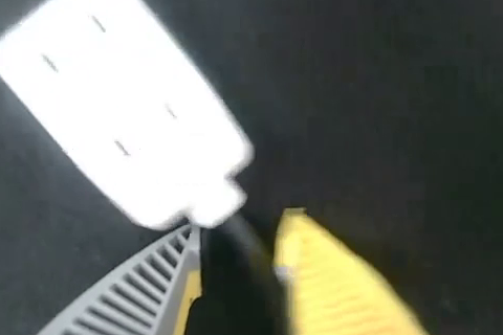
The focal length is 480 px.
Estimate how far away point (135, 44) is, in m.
0.084
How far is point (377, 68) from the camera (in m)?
0.097
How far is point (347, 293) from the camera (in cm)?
9.2
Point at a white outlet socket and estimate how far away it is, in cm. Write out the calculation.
Location: (121, 99)
Opposite edges: (72, 162), (191, 62)
Size in the image = sqrt((191 - 72)^2 + (162 - 62)^2) = 155 px
True size: about 2.8 cm
Distance = focal length * true size / size in the image = 480 * 2.8 / 155 = 8.7 cm
